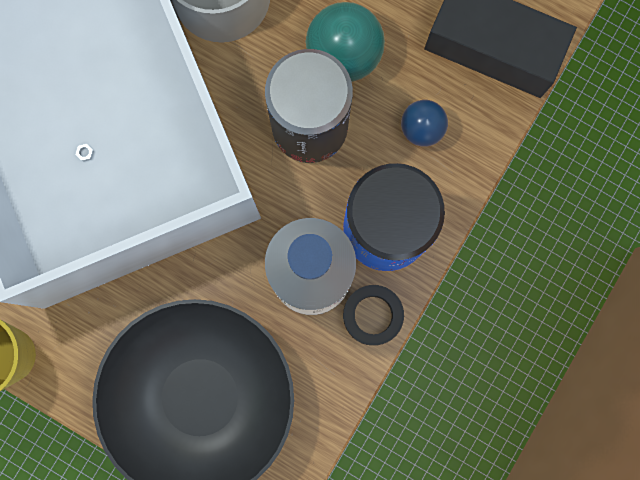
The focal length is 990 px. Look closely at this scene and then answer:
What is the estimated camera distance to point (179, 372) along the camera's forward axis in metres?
0.83

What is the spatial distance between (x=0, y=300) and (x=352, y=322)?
280 millimetres

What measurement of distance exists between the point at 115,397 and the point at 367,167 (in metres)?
0.29

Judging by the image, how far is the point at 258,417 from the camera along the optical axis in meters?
0.82

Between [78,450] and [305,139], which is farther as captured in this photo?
[78,450]

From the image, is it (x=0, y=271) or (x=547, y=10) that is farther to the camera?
(x=547, y=10)

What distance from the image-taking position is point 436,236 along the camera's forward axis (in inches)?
29.26

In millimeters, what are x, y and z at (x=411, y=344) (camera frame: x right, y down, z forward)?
(164, 188, 1780)

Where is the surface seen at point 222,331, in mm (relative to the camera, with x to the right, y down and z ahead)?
(-81, 76, 827)

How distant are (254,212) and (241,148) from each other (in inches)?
3.11

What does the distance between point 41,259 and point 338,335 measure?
0.858 feet

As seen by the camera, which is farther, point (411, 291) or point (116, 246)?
point (411, 291)

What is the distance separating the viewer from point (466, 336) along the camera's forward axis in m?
1.78

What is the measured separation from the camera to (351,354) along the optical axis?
0.84 meters

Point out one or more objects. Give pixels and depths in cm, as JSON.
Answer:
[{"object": "can", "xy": [309, 104], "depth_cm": 73.9}, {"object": "bottle", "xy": [310, 265], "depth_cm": 66.2}]

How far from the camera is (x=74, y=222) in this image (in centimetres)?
84.9

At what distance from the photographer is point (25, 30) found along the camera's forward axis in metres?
0.87

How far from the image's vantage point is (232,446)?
2.701 ft
